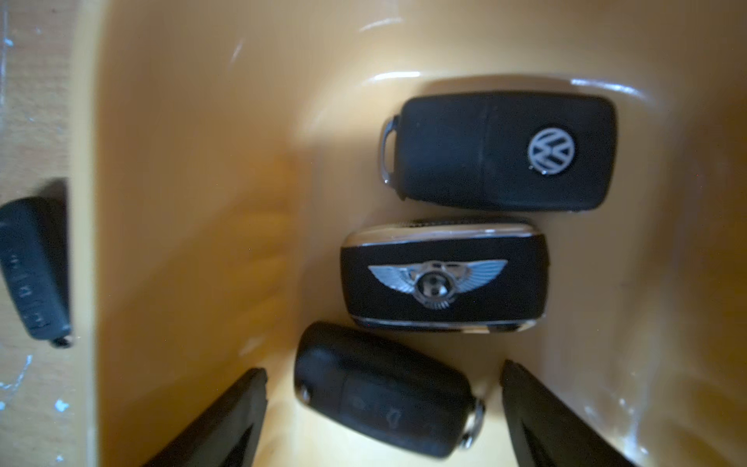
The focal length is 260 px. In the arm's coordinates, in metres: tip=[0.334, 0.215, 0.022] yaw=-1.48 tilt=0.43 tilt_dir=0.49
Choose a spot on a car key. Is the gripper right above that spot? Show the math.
Car key: pixel (382, 397)
Where the gripper would land: (379, 380)
Gap right in the image ≈ 0.002 m
Gap up in the image ≈ -0.003 m
Image right, in the arm's axes = (cos(yaw), sin(yaw)) = (cos(-1.48), sin(-1.48)) = (0.091, -0.996)
Image up, in the arm's axes = (-sin(yaw), cos(yaw)) = (0.996, 0.091)
Move = gap right × image right + gap up × image up = 0.002 × (0.091, -0.996) + (-0.003) × (0.996, 0.091) = (-0.003, -0.002) m
Target = tip + move = (0.334, 0.215) + (-0.003, -0.002) = (0.331, 0.213) m
Length of the move = √((-0.003)² + (-0.002)²) = 0.004 m
Lined up (within 0.02 m)? 0.004 < 0.02, so yes
